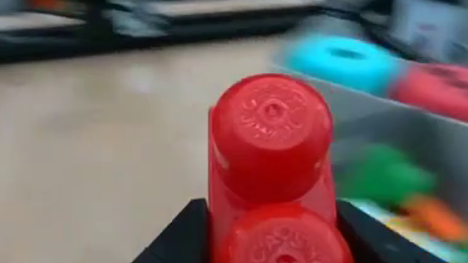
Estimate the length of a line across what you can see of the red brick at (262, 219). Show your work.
Actual size ≈ 2.9 cm
Opposite edges: (211, 219), (337, 219)
Size in pixels = 337 − 211 = 126 px
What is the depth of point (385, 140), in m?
0.274
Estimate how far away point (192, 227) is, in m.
0.086
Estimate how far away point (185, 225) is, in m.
0.088
